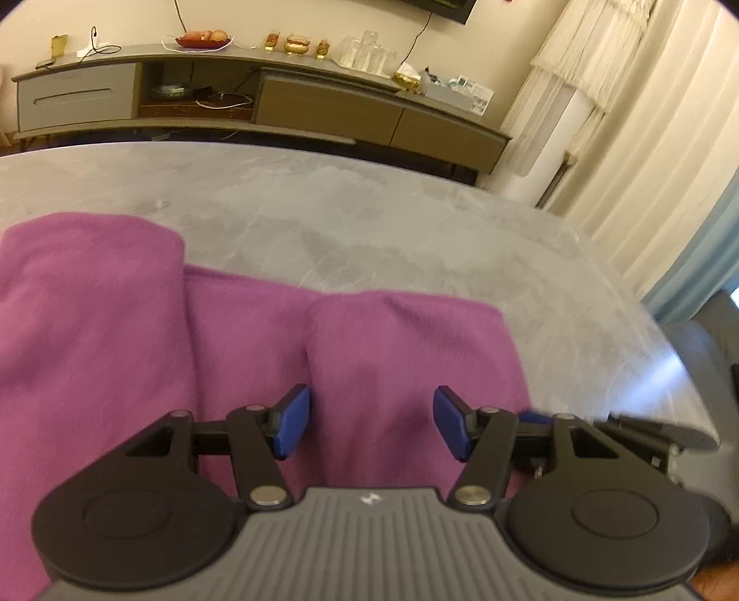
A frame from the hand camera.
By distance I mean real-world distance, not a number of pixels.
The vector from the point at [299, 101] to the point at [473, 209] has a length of 979 millimeters.
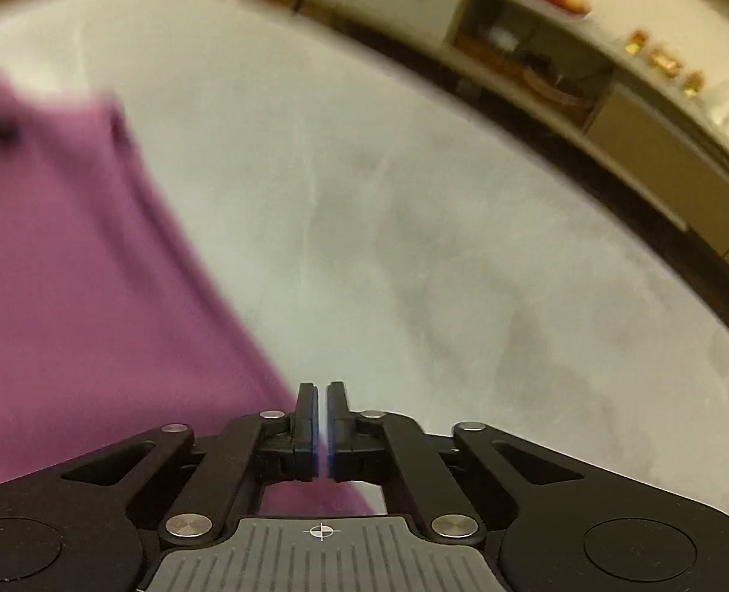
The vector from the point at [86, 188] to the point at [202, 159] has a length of 111 millimeters.
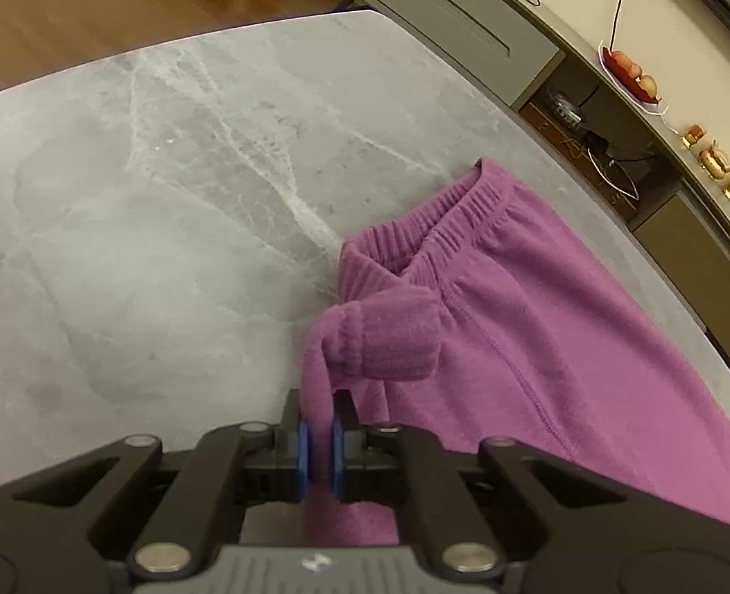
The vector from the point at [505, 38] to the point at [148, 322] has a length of 1322 millimeters.
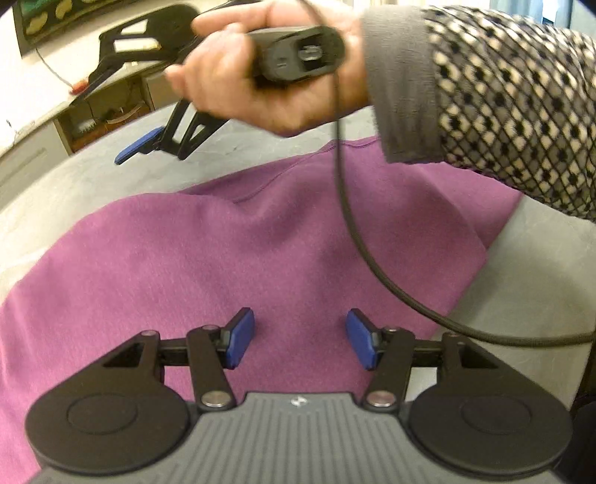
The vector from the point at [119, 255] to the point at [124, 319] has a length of 58 millimeters.
